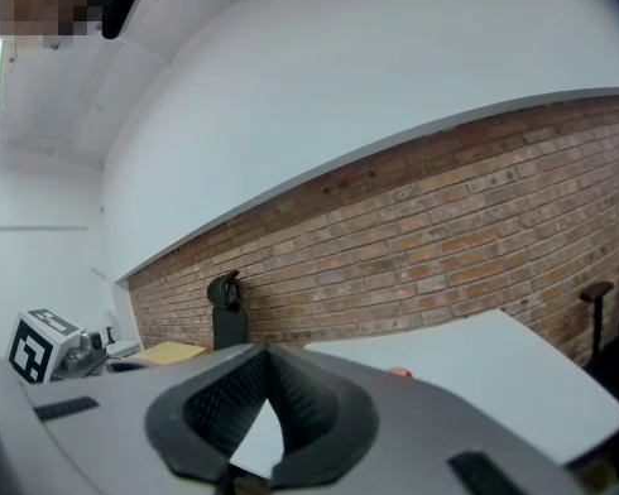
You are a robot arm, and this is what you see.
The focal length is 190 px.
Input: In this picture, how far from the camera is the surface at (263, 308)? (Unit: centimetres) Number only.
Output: 87.8
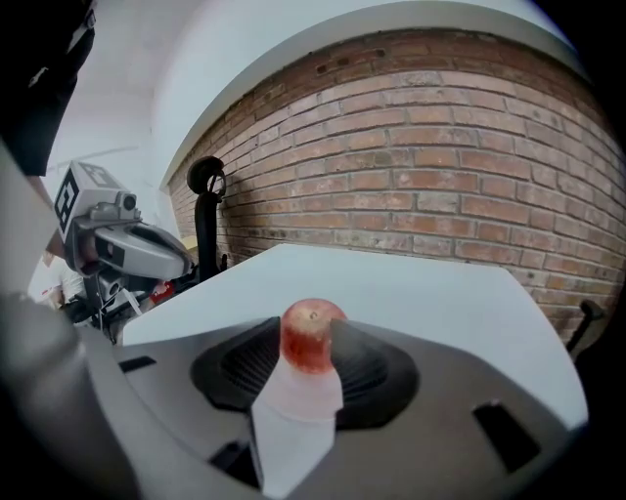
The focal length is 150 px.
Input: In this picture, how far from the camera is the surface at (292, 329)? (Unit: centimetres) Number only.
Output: 11.6
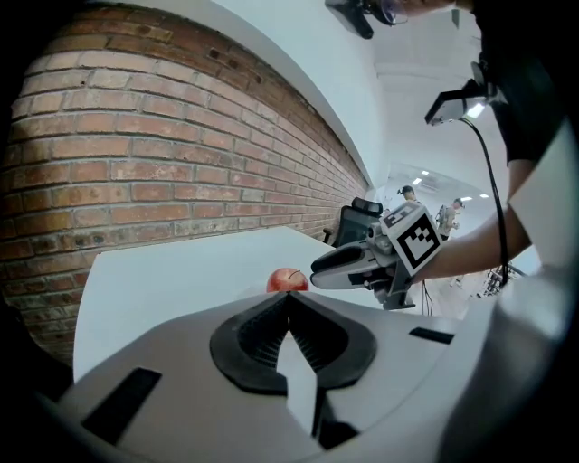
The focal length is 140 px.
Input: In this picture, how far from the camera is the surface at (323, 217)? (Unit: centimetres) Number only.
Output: 119.3
